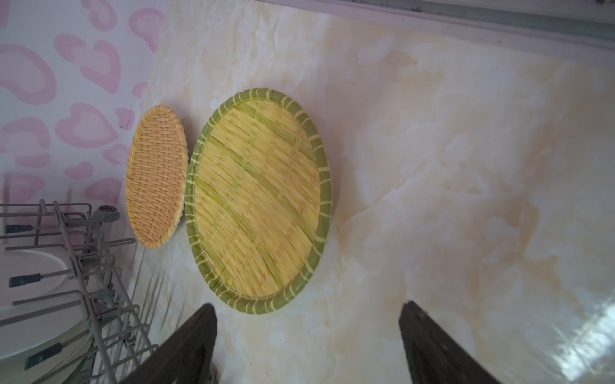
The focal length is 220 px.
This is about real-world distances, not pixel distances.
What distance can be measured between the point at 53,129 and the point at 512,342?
58.2cm

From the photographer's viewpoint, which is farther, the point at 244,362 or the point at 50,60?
the point at 50,60

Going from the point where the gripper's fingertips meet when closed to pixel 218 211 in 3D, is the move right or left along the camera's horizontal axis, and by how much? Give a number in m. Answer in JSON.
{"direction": "left", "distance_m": 0.089}

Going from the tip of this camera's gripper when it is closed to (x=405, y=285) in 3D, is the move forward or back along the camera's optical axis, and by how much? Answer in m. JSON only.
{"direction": "forward", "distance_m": 0.039}

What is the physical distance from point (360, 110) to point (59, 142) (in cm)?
49.0

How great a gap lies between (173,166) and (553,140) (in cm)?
34.3

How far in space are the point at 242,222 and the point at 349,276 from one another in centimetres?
11.0

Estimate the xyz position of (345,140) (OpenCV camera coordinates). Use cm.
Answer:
(2.9, -3.7, 15.9)

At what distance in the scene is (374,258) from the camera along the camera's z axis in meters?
0.144

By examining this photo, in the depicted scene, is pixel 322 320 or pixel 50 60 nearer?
pixel 322 320

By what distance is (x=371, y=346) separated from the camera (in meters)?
0.143

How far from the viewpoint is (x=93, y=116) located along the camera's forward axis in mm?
367

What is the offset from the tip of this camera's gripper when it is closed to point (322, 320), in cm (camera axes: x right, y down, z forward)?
(1.3, 4.1, 7.0)

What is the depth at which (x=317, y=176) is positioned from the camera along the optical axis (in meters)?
0.150

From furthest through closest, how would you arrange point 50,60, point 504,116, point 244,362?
1. point 50,60
2. point 244,362
3. point 504,116

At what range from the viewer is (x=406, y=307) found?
87 millimetres

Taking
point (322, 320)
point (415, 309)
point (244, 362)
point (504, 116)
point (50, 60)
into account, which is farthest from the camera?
point (50, 60)

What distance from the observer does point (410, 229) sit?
13.3cm

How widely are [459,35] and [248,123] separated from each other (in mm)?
161

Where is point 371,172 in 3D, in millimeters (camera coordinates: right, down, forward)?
(45, -13, 148)

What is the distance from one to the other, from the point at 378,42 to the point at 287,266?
0.538ft

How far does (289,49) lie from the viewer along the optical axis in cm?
19.4

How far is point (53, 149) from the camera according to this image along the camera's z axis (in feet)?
1.161

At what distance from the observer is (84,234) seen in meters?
0.339

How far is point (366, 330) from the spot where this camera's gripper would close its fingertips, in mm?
75

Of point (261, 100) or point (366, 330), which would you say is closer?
point (366, 330)

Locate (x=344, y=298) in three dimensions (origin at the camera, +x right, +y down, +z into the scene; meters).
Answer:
(0.028, 0.071, 0.155)
